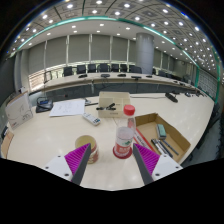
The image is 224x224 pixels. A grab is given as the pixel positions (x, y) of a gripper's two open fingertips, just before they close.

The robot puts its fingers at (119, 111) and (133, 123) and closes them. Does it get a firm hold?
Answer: Yes

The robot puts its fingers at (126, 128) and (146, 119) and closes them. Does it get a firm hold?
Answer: No

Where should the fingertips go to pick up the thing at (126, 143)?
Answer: [[120, 113], [136, 120]]

